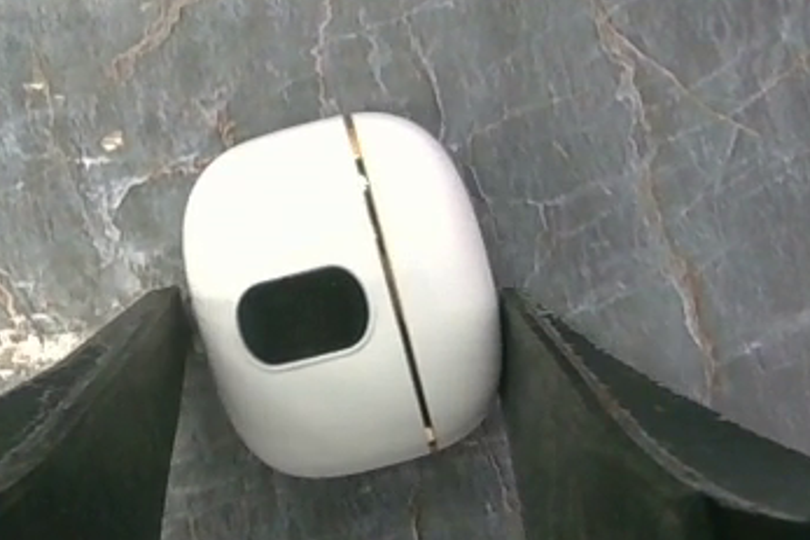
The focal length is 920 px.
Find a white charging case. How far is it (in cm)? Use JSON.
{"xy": [339, 277], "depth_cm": 13.2}
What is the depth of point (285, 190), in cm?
13.4
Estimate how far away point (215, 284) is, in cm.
13.4
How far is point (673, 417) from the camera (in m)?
0.10
